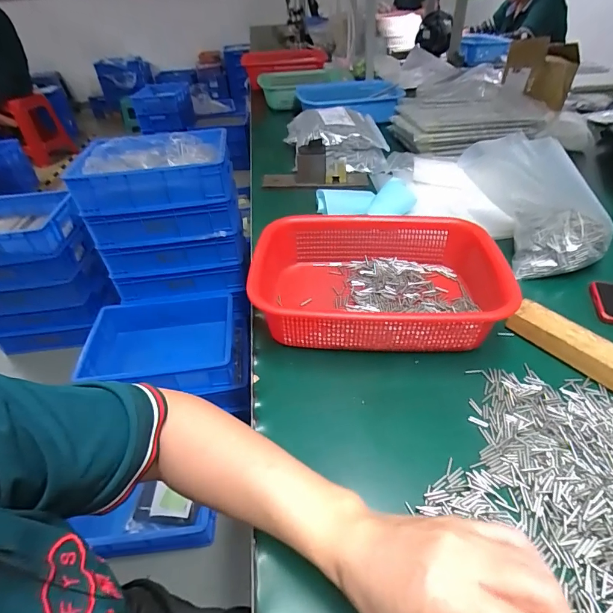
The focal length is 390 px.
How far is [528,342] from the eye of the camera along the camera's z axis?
1.453 feet

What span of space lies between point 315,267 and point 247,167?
2.39 metres

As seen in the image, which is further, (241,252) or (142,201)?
(241,252)

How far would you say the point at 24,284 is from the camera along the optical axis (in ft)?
4.21

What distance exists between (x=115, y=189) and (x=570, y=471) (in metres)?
1.07

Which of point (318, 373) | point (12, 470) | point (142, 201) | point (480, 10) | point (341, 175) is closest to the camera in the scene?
point (12, 470)

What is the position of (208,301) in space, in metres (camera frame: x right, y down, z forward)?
(-0.313, -0.016, 1.242)

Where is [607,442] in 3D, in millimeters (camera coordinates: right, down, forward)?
(263, 118, 339)

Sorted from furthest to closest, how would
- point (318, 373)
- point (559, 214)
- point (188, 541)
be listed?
point (188, 541) → point (559, 214) → point (318, 373)

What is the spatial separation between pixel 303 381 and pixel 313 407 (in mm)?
33

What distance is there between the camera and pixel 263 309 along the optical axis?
39.8 centimetres

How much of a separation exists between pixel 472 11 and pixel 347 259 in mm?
1770

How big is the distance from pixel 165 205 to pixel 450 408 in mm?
925

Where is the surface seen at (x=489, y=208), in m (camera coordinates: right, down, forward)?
(0.337, -0.181, 0.716)

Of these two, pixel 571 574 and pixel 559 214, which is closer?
pixel 571 574

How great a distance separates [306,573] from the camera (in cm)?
28.3

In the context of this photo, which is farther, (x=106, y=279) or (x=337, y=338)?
(x=106, y=279)

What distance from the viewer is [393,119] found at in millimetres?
930

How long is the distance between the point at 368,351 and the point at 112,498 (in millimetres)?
276

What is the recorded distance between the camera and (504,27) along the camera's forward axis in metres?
1.75

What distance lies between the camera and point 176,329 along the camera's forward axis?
1239mm

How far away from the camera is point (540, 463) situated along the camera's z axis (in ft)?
1.08

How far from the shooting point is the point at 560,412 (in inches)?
14.47
